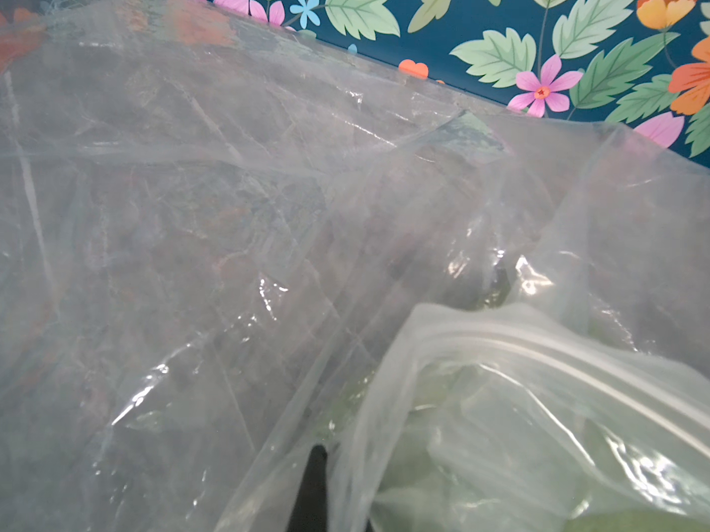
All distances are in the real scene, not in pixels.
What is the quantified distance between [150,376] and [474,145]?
0.298 metres

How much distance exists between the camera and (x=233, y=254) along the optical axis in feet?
0.687

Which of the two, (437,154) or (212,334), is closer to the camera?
(212,334)

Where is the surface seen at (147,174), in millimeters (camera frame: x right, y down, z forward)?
(-142, -59, 225)

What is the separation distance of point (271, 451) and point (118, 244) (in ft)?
0.478

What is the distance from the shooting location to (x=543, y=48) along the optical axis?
32.1 centimetres

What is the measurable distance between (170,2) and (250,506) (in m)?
0.411

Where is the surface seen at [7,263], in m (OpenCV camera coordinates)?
(-0.196, -0.001, 0.181)

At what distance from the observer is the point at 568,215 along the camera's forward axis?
0.287 meters

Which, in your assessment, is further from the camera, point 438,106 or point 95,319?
point 438,106

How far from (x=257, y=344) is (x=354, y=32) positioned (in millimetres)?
321

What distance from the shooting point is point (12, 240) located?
0.187m

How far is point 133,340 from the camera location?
176mm

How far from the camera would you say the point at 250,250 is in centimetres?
21.3

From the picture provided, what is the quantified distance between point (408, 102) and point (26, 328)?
32.1 centimetres

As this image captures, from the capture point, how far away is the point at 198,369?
17.6 centimetres

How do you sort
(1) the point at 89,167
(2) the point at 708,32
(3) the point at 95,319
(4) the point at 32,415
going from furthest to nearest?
1. (2) the point at 708,32
2. (1) the point at 89,167
3. (3) the point at 95,319
4. (4) the point at 32,415

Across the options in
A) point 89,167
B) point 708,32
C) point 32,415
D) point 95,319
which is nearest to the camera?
point 32,415

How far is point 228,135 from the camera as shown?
0.255 meters

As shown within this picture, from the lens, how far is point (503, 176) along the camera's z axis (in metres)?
0.295

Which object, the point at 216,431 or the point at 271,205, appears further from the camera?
the point at 271,205

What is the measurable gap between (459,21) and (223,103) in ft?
0.762

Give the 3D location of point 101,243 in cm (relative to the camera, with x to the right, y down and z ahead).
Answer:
(-15.3, -1.3, 19.7)
